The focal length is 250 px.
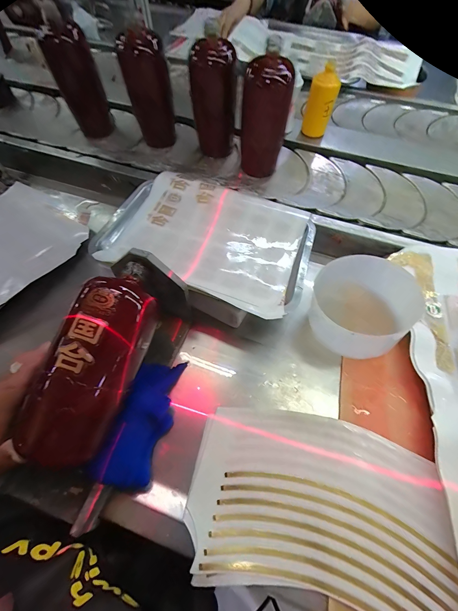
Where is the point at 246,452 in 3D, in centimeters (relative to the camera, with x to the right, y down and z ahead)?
(2.0, 17.2, 29.1)

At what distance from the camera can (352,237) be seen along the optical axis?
1.412 ft

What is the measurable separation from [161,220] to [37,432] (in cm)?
30.8

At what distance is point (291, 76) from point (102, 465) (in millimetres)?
562

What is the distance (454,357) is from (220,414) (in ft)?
1.076

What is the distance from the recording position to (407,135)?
1.936ft

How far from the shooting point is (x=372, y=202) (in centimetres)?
48.0

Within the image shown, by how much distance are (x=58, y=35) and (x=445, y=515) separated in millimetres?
859

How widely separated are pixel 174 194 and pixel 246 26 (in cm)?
69.1

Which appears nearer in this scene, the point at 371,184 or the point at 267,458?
the point at 267,458

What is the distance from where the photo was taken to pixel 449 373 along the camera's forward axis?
0.328 m

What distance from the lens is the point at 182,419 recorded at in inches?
11.90

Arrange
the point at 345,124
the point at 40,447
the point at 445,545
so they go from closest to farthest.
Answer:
the point at 40,447 → the point at 445,545 → the point at 345,124

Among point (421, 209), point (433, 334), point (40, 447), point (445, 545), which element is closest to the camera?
point (40, 447)

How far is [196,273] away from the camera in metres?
0.347

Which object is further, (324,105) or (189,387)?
(324,105)

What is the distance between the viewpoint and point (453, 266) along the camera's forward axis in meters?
0.396

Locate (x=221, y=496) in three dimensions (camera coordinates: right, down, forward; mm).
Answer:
(-8, 204, 267)

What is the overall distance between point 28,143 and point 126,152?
19.8 centimetres

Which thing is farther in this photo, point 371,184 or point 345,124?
point 345,124

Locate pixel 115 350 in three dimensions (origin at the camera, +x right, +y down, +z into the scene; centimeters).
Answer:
(-10.1, 4.0, 22.2)

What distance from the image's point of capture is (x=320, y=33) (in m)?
0.748

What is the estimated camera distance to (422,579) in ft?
0.776
